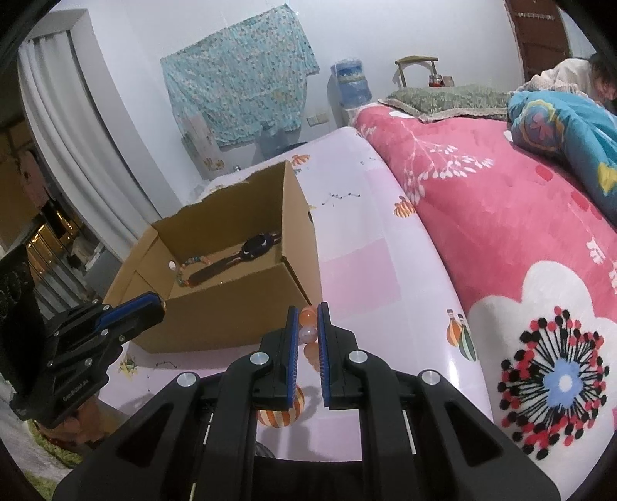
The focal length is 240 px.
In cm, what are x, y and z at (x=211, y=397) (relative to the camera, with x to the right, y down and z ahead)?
(-3.1, 4.7, 6.3)

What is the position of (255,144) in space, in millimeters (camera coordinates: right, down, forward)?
(-454, -987, 1935)

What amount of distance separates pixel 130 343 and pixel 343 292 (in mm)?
397

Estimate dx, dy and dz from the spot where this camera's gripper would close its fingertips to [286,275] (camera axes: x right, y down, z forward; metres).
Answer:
(-0.016, -0.021, 0.050)

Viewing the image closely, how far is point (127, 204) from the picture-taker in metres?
1.309

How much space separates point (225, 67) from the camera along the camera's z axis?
1448 mm

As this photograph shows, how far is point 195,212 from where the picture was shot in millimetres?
379

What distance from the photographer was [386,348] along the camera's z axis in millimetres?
195

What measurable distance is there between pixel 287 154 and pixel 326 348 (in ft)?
2.392

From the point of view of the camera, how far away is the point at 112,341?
0.109m

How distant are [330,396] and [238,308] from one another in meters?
0.157

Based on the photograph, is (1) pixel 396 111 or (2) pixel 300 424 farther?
(1) pixel 396 111

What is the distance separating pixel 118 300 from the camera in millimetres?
274

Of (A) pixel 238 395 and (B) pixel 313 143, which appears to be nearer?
(A) pixel 238 395

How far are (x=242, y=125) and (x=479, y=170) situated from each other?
2.029 meters

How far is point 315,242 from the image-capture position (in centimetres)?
34.2

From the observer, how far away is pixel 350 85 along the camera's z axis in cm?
144.4

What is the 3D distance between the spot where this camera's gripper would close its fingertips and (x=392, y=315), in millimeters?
122

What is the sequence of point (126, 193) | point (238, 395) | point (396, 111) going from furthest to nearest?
point (126, 193)
point (396, 111)
point (238, 395)

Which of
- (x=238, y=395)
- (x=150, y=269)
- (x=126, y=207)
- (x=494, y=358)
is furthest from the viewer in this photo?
(x=126, y=207)

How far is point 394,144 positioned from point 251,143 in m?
1.802

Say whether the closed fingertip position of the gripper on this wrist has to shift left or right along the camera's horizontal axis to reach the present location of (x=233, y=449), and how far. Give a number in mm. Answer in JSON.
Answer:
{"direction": "left", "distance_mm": 19}

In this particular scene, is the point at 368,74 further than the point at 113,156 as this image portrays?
Yes

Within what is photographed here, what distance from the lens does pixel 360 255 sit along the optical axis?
0.293 metres

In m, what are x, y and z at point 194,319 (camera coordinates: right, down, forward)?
(-0.114, 0.067, 0.218)

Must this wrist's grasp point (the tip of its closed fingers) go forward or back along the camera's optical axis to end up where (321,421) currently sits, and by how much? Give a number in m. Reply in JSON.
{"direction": "forward", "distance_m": 0.046}
